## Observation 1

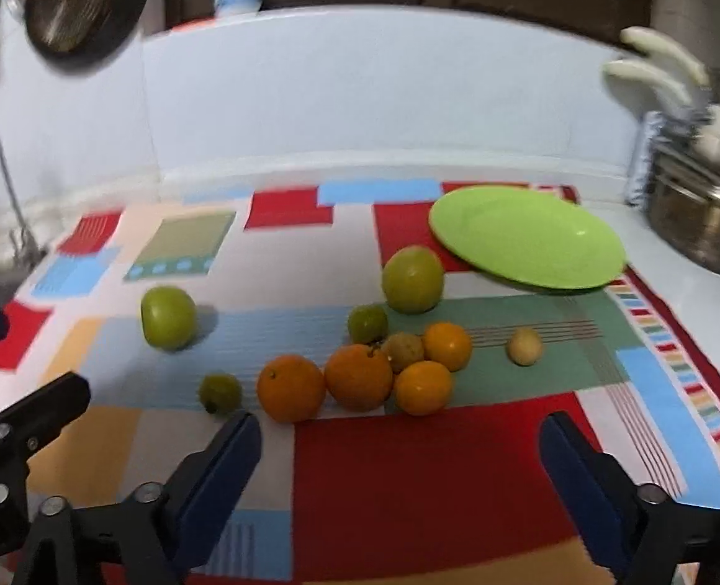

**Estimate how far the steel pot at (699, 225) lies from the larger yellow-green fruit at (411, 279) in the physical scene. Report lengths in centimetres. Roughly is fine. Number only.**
40

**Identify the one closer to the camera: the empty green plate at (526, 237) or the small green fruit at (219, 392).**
small green fruit

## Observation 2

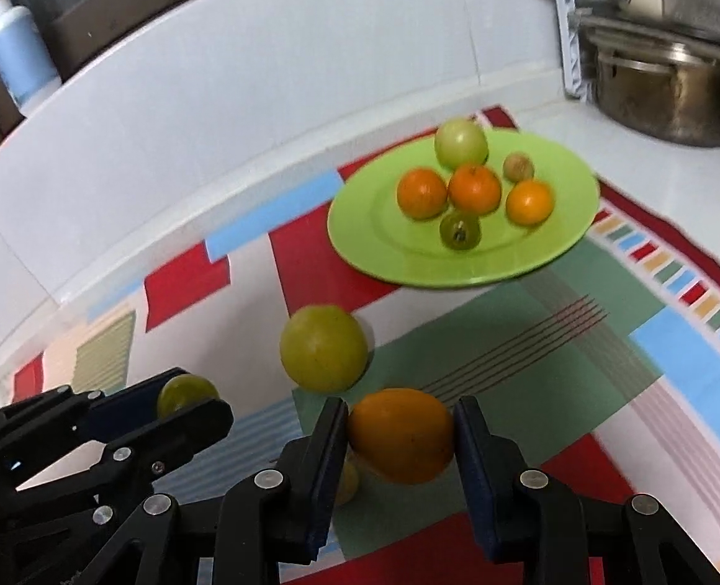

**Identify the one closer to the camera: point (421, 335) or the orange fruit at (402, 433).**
orange fruit at (402, 433)

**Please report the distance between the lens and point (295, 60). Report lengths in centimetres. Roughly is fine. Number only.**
32

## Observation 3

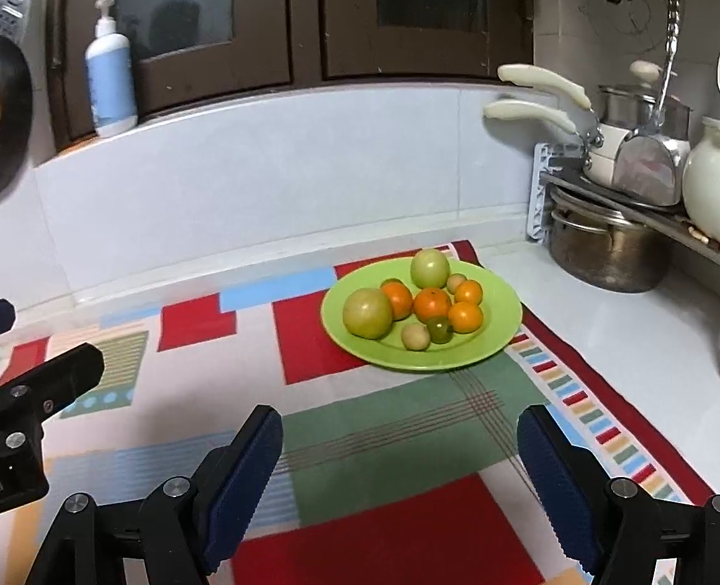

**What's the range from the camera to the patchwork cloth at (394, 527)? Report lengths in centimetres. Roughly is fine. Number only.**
22

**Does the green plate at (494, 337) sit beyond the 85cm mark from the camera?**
No

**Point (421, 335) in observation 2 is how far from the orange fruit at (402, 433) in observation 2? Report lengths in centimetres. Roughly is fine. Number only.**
13

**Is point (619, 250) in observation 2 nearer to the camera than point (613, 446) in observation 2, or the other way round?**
point (613, 446) in observation 2

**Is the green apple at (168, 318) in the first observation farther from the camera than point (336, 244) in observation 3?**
No

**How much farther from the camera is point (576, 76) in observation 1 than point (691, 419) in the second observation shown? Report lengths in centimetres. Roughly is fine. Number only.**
28

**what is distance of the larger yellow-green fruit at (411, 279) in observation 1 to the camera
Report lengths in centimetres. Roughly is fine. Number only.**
28

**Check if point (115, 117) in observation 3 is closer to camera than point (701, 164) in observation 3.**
No

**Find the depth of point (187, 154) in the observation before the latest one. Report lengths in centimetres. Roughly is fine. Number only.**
35

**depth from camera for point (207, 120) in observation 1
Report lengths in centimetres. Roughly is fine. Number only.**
44

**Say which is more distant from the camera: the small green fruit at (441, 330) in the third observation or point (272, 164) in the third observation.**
point (272, 164) in the third observation

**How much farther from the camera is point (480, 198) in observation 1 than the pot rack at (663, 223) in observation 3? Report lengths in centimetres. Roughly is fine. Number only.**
12

